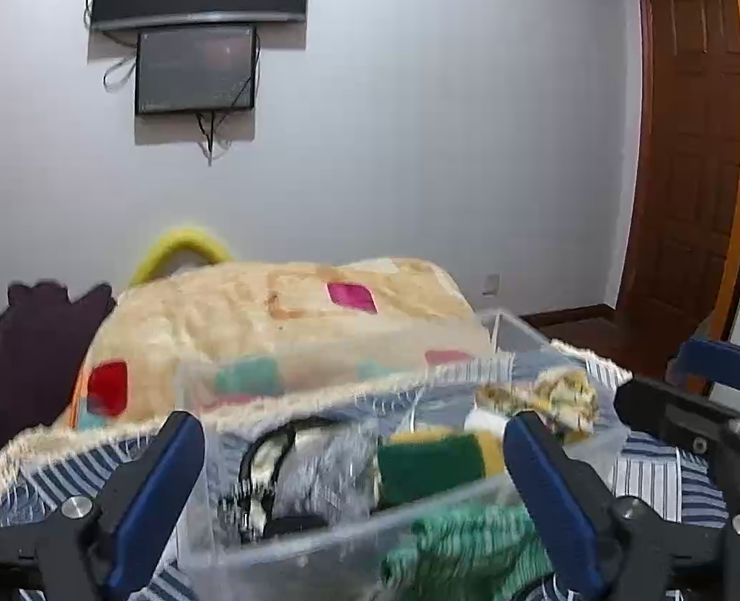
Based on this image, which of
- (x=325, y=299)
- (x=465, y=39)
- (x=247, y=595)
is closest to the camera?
(x=247, y=595)

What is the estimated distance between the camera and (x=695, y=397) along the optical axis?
11.1 cm

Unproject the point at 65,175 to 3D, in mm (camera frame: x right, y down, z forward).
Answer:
(-1024, -426, 1196)

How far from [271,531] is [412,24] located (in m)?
1.701

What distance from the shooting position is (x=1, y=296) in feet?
4.019

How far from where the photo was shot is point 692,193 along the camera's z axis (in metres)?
1.630

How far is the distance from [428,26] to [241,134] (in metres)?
0.815

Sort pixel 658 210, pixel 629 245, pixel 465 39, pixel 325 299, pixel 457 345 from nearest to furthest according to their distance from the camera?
pixel 457 345 → pixel 325 299 → pixel 465 39 → pixel 658 210 → pixel 629 245

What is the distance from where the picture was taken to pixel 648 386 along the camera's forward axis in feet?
0.407

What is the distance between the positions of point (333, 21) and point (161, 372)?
133.0 centimetres

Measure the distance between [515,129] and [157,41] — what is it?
4.681 feet

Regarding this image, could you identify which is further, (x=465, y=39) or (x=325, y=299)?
(x=465, y=39)

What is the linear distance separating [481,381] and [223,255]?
1.274 metres

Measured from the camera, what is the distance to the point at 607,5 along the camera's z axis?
164.4cm

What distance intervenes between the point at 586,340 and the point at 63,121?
2.419 meters

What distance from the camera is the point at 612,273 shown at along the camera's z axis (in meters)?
2.210

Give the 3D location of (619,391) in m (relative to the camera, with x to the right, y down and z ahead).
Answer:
(0.087, 0.031, 0.134)

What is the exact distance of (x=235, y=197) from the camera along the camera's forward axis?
144.7 centimetres

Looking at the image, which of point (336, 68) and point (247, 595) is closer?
point (247, 595)

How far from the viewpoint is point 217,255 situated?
1.467 m

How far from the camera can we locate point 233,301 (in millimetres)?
734

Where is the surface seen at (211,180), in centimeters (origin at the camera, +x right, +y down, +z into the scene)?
(-53.4, -40.8, 139.6)
